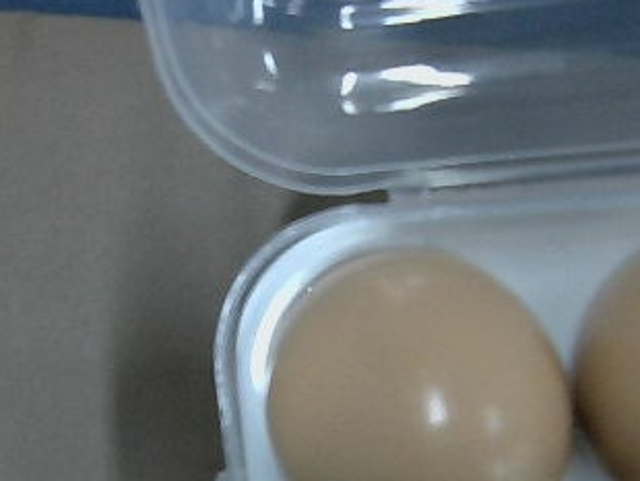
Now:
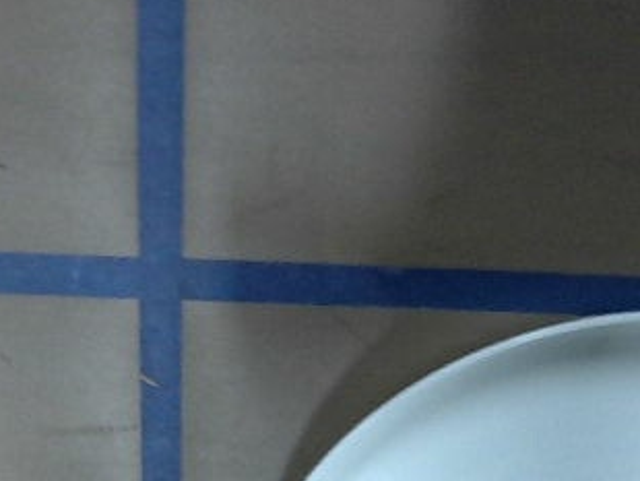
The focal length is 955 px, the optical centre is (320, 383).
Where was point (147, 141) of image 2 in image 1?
out of view
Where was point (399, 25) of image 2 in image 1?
out of view
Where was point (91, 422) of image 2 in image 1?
out of view
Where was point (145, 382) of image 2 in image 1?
out of view
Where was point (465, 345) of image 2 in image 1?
out of view
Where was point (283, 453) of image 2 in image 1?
out of view
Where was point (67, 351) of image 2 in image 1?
out of view
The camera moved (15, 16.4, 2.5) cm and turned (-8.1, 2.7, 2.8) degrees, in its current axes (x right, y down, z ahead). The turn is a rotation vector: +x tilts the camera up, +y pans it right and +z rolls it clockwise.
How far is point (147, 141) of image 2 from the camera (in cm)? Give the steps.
Same point in image 1: out of view, so can't triangulate
Estimated depth ≈ 20.3 cm
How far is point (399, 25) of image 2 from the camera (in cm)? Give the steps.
Same point in image 1: out of view, so can't triangulate
Estimated depth ≈ 19.4 cm
